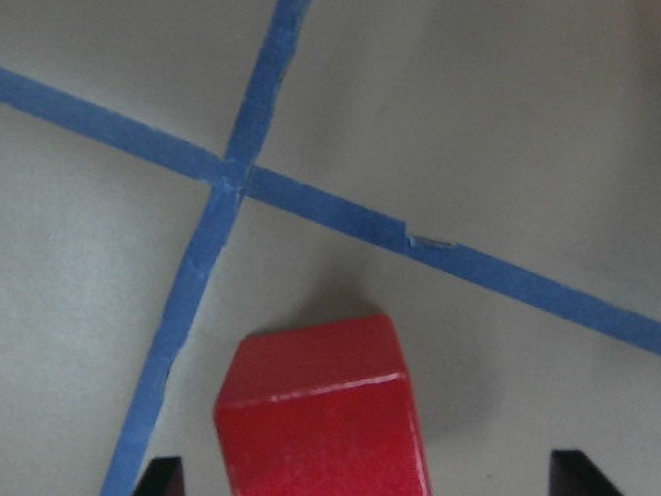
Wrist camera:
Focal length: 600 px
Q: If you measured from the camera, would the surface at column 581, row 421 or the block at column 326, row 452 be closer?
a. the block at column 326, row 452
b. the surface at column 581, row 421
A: a.
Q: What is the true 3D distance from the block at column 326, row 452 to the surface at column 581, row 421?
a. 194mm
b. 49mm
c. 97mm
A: c.
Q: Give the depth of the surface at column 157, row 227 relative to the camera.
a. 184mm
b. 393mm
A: a.
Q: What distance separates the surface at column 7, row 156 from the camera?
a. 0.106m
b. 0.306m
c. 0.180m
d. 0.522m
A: c.
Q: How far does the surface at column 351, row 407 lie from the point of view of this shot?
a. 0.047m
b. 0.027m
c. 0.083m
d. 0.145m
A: d.
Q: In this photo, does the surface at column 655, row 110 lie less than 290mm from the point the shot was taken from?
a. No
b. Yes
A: b.
